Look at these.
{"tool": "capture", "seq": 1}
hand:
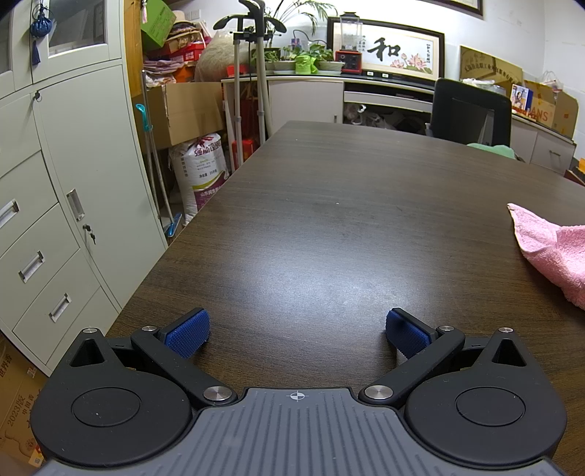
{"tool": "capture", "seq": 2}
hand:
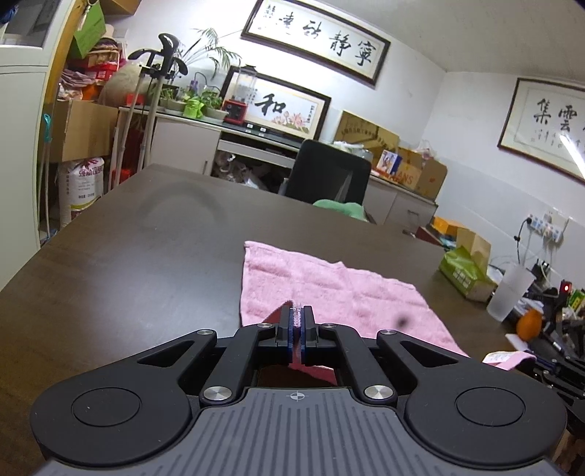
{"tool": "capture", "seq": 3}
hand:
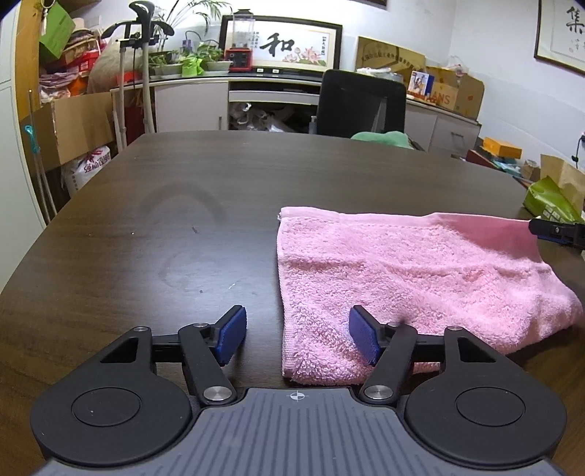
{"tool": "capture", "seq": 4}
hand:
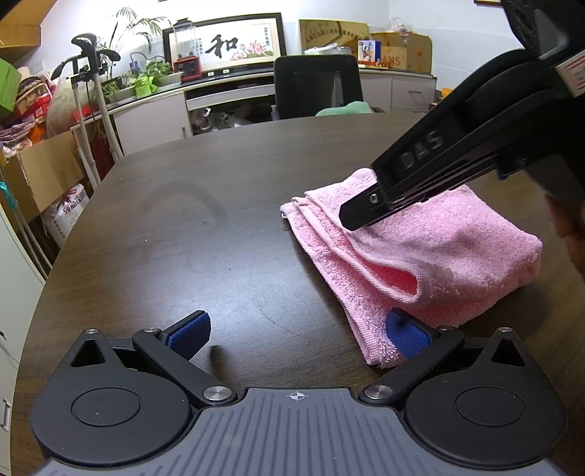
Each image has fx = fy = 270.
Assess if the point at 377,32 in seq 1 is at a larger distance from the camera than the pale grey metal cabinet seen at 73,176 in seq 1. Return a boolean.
True

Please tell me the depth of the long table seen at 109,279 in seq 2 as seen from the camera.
Roughly 232 millimeters.

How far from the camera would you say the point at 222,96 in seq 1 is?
Roughly 1420 millimeters.

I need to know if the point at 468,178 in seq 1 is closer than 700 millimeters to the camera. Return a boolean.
True

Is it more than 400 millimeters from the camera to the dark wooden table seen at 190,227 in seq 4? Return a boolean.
False

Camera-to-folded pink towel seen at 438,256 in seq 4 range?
Roughly 154 millimeters.

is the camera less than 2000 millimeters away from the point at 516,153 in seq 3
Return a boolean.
True

